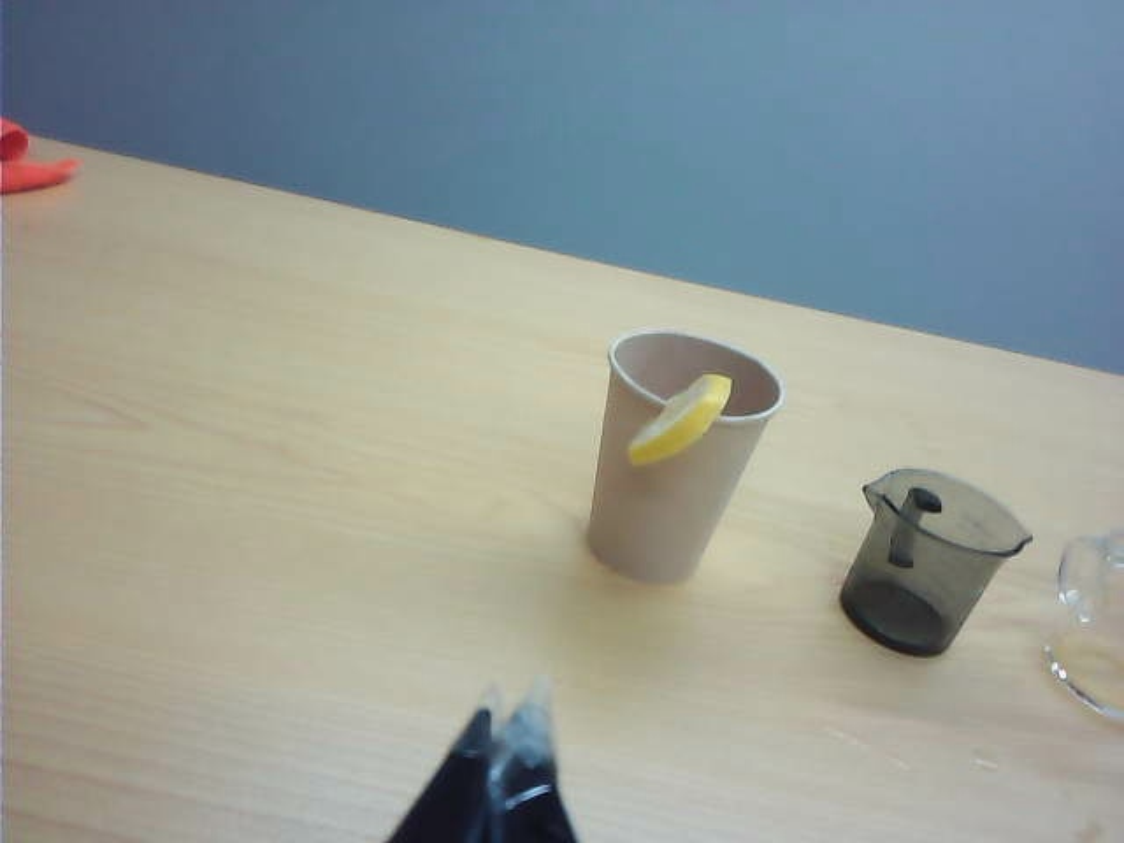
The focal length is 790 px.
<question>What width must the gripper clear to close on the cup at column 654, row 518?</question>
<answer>59 millimetres</answer>
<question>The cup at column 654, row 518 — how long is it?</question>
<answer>109 millimetres</answer>
